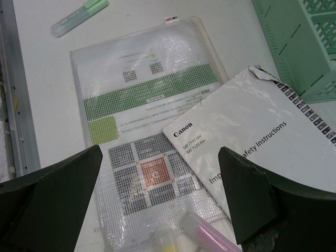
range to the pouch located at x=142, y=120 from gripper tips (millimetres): 160
